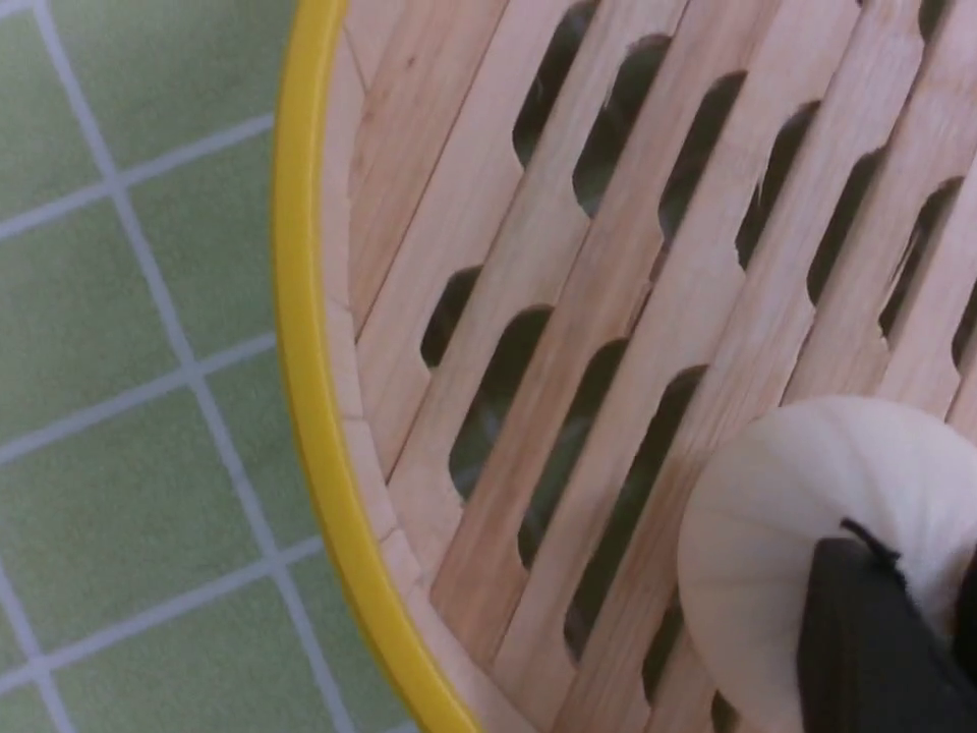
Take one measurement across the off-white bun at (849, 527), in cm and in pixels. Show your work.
True span ~ 4.8 cm
Edges: (689, 630), (975, 447)
Span in pixels = sqrt((975 - 689)**2 + (630 - 447)**2) = 340 px
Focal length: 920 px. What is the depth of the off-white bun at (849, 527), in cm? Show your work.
Depth = focal length * true span / span in pixels = 920 * 4.8 / 340 = 13.0 cm
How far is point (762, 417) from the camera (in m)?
0.137
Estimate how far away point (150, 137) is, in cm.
18.2
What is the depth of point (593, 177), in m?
0.153
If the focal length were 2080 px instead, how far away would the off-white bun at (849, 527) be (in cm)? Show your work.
Depth = focal length * true span / span in pixels = 2080 * 4.8 / 340 = 29.4 cm
